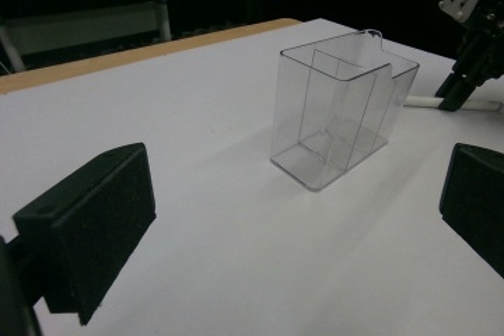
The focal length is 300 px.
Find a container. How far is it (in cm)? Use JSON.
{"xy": [345, 108], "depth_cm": 21.3}
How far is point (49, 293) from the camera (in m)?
0.06
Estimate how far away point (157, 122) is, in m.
0.32
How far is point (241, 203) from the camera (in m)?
0.24
